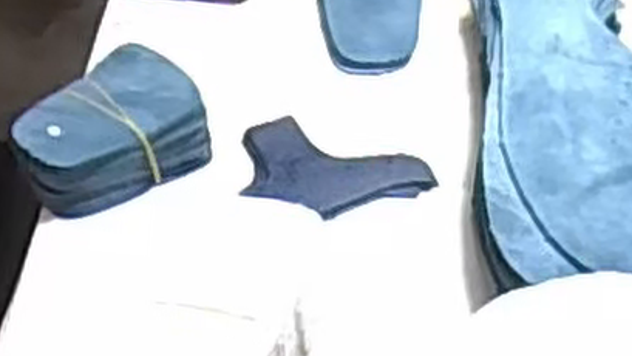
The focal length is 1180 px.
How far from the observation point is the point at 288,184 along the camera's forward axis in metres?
0.732

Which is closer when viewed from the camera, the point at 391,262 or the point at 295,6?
the point at 391,262

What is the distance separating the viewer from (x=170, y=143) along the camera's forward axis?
0.727 meters

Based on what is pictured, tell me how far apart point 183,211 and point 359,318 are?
0.191m

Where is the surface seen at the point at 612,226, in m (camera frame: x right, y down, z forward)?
(0.159, 0.026, 0.629)

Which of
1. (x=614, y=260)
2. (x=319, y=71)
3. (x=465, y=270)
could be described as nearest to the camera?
(x=614, y=260)

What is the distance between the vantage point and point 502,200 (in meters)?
0.651

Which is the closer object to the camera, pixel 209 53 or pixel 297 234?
pixel 297 234

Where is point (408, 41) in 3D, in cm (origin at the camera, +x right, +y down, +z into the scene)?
(6.5, -9.6, 82.2)

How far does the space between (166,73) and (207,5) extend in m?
0.138

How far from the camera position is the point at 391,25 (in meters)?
0.833

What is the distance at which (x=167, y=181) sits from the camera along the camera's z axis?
737 millimetres

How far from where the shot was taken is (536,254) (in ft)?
2.031

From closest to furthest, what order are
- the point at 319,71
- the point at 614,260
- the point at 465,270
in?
the point at 614,260, the point at 465,270, the point at 319,71

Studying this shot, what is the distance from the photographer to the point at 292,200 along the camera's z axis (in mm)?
726

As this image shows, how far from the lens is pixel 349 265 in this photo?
2.283 feet

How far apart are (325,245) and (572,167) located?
0.501 ft

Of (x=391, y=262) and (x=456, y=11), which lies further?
(x=456, y=11)

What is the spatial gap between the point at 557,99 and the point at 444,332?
0.668 ft

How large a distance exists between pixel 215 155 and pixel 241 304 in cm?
11.8

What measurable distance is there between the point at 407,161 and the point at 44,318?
236mm

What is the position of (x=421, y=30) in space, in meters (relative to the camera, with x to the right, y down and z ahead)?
(0.076, -0.106, 0.843)

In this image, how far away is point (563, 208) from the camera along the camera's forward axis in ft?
2.091
